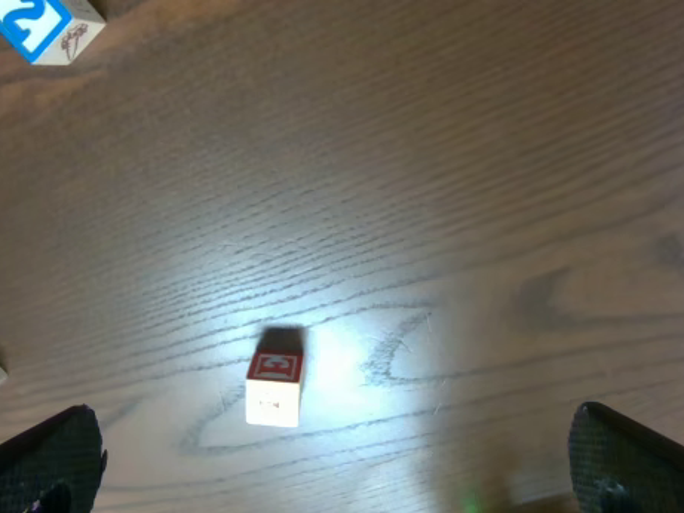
Q: Is the block at pixel (275, 375) positioned on the left of my jaws? Write 1 for yes and 0 for no.
A: 1
Q: If the gripper were moved 300 mm forward, would its fingertips stop short of the block at pixel (275, 375)? Write 1 for yes and 0 for no.
A: 0
